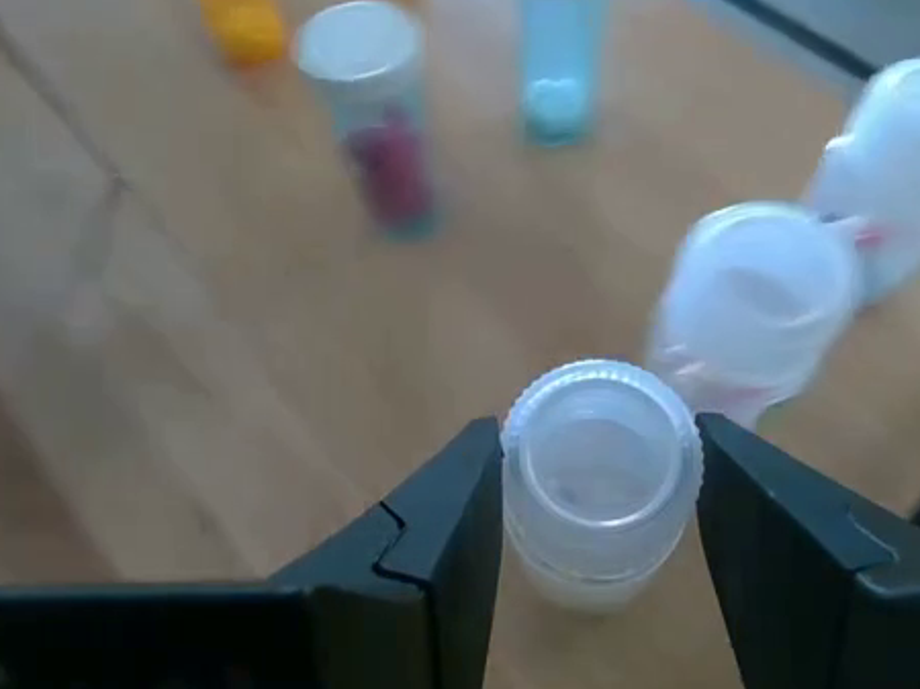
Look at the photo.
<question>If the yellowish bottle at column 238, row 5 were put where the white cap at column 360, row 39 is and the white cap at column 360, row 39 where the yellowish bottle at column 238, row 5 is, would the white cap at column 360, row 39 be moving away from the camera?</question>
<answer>yes</answer>
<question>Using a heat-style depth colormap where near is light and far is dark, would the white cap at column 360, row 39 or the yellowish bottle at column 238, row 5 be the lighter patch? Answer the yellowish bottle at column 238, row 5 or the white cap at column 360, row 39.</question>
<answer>the white cap</answer>
